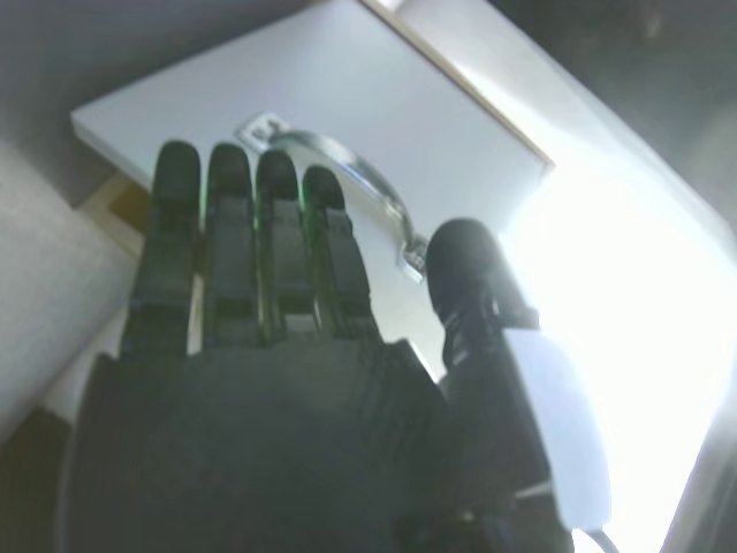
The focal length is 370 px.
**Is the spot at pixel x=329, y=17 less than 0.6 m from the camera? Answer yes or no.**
yes

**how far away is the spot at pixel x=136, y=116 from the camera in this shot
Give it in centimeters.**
about 19.7 cm

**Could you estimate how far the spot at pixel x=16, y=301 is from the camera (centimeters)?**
about 24.1 cm

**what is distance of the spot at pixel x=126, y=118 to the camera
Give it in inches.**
about 7.6 in

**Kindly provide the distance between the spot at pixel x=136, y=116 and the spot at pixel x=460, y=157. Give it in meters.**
about 0.255 m

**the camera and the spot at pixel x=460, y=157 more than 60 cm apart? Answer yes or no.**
no

